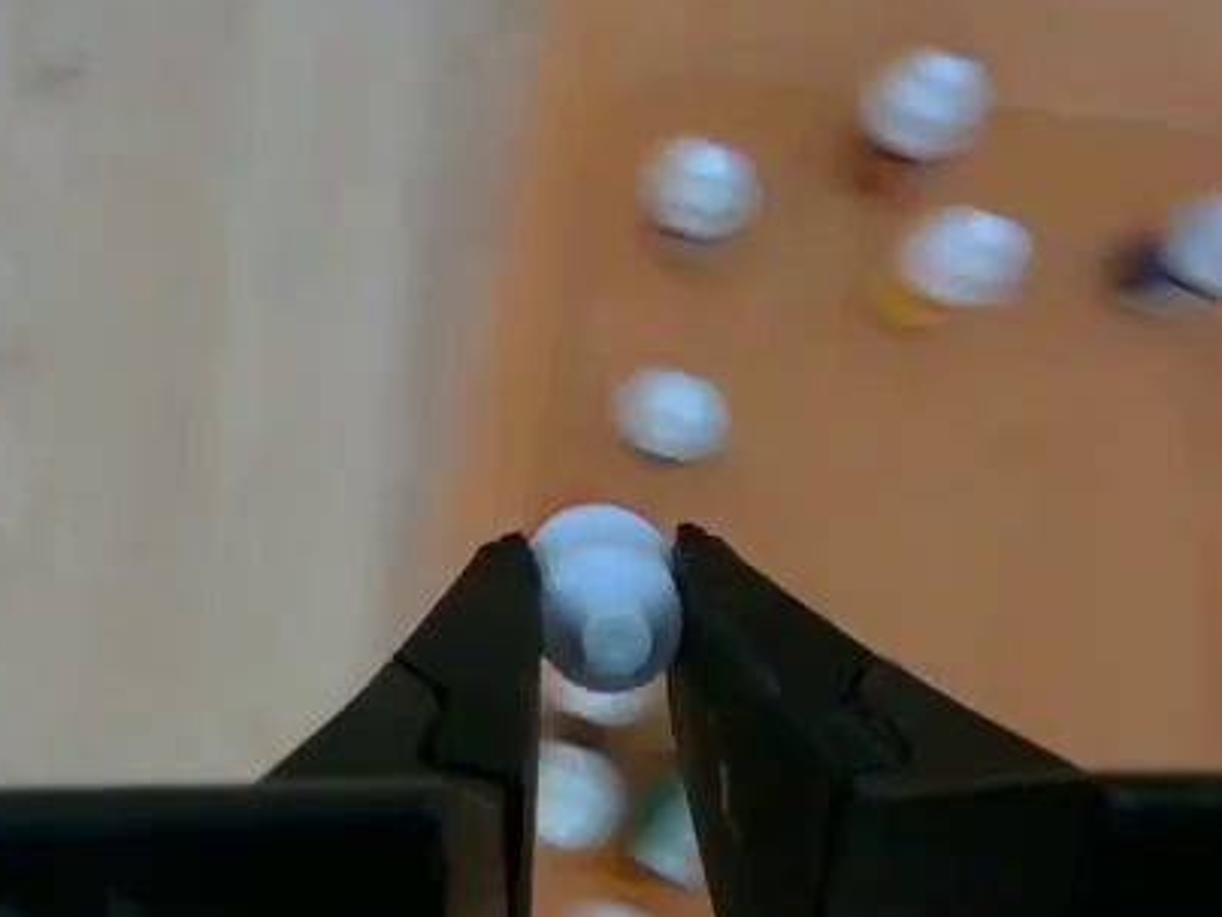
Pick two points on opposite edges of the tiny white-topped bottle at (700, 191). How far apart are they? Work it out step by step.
Actual size ≈ 2.1 cm
Edges: (700, 137), (700, 240)
Apparent size = 240 - 137 = 103 px
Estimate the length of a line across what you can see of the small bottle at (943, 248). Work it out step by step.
Actual size ≈ 2.0 cm
Edges: (934, 215), (961, 308)
Apparent size = √((961 - 934)² + (308 - 215)²) = 97 px
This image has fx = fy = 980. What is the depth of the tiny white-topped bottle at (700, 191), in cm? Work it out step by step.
Depth = focal length · actual size / apparent size = 980 · 2.1 / 103 = 20.0 cm
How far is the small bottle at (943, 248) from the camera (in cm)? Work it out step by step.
Depth = focal length · actual size / apparent size = 980 · 2.0 / 97 = 20.2 cm
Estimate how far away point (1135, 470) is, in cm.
22.0
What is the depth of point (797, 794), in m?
0.065
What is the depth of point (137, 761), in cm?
23.9
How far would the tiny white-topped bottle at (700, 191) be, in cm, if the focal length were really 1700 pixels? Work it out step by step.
Depth = focal length · actual size / apparent size = 1700 · 2.1 / 103 = 34.7 cm
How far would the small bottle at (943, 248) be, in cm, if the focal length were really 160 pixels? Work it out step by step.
Depth = focal length · actual size / apparent size = 160 · 2.0 / 97 = 3.3 cm
